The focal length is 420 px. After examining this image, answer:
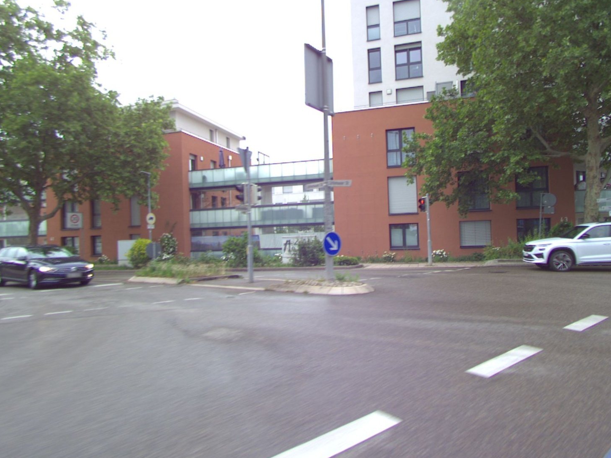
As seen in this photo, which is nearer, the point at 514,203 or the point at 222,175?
the point at 514,203

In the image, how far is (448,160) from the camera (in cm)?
2075

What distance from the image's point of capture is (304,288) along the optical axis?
10.4 m

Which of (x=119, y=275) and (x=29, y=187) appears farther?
(x=29, y=187)

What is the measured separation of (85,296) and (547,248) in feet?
48.3

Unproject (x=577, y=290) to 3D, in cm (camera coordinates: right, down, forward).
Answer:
(623, 136, 961)

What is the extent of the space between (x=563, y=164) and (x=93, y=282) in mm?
24068

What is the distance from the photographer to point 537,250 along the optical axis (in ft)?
49.0

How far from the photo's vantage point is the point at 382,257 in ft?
78.4

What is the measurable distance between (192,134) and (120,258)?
11946mm

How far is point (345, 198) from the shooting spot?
2673cm

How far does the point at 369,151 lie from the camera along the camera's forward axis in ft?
86.3

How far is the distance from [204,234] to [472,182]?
19.9m

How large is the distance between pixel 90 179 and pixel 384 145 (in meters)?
18.3

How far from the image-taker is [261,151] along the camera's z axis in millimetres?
29874

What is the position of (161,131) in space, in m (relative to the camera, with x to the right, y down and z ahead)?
(-9.04, -5.88, 26.16)

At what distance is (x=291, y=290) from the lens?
34.1ft

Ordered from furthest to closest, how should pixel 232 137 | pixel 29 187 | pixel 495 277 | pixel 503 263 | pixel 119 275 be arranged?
pixel 232 137, pixel 29 187, pixel 119 275, pixel 503 263, pixel 495 277

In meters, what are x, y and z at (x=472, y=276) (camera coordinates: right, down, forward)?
(5.05, 1.39, 12.71)

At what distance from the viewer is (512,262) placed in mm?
17202

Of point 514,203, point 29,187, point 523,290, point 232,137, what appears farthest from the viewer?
point 232,137

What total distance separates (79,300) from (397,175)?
19909mm

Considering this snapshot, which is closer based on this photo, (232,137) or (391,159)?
(391,159)
